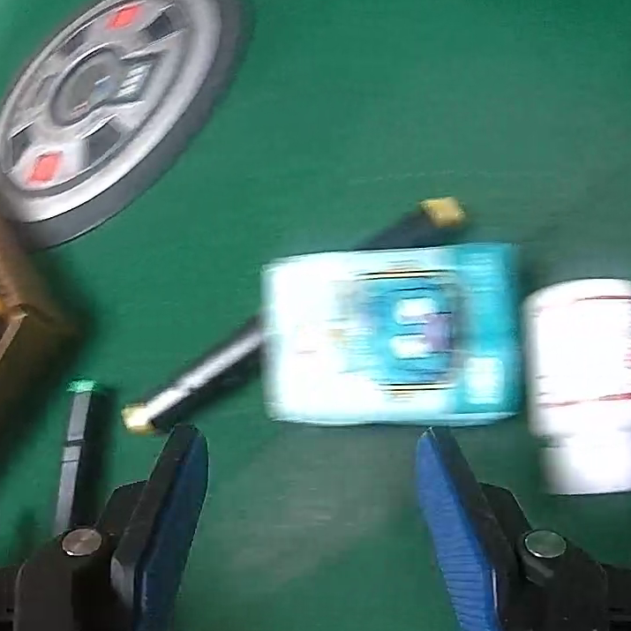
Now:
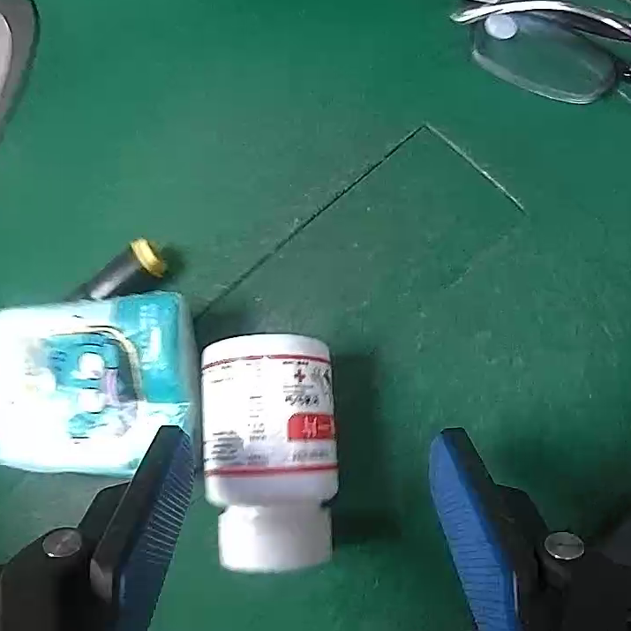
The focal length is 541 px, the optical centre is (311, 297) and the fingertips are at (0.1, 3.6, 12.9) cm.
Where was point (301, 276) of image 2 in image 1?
[587, 240]
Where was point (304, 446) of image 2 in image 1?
out of view
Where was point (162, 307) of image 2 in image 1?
[494, 255]
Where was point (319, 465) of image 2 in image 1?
out of view
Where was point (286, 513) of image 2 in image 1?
[626, 438]
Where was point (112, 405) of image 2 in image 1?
[441, 351]
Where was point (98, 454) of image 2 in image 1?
[418, 402]
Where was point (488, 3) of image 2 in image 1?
out of view
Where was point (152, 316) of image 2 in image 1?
[485, 262]
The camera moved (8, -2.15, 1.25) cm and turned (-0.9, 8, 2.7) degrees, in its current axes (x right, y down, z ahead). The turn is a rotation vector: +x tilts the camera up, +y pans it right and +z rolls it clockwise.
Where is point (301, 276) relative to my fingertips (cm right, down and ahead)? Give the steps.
Same point in image 1: (587, 240)
Lens distortion: too large to triangulate
Depth by eye ≈ 18.5 cm
Right of the camera = (x - centre x) × depth / focal length = (301 - 311) × 18.5 / 541 = -0.3 cm
Down from the camera = (y - centre y) × depth / focal length = (276 - 297) × 18.5 / 541 = -0.7 cm
From the fingertips = (right, down, depth) - fingertips = (-0.3, -0.7, 18.5) - (0.1, 3.6, 12.9) = (-0.4, -4.3, 5.6) cm
Would the fingertips close on that exact spot? no
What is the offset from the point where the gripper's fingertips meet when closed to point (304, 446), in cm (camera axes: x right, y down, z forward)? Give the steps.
Same point in image 1: out of view, so can't triangulate
Depth by eye ≈ 13.7 cm
Right of the camera = (x - centre x) × depth / focal length = (304 - 311) × 13.7 / 541 = -0.2 cm
Down from the camera = (y - centre y) × depth / focal length = (446 - 297) × 13.7 / 541 = 3.8 cm
From the fingertips = (right, down, depth) - fingertips = (-0.2, 3.8, 13.7) - (0.1, 3.6, 12.9) = (-0.3, 0.2, 0.8) cm
Would the fingertips close on that exact spot? maybe
